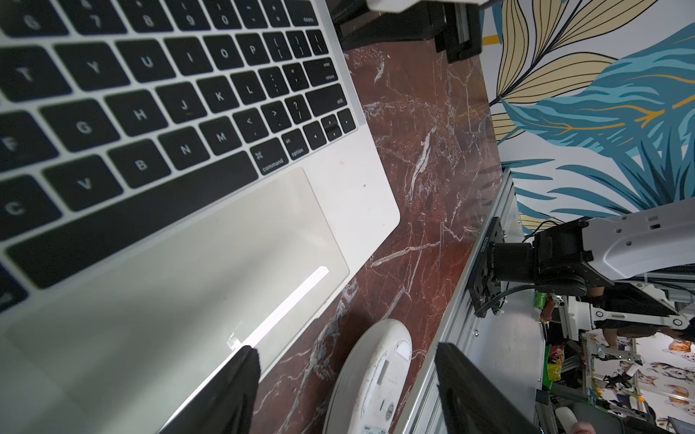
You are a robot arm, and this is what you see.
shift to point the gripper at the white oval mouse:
16 millimetres to the right and 72 millimetres down
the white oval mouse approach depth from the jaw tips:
36 millimetres
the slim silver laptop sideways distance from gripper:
6 millimetres to the left
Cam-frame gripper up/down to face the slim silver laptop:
up
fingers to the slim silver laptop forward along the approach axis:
115 millimetres
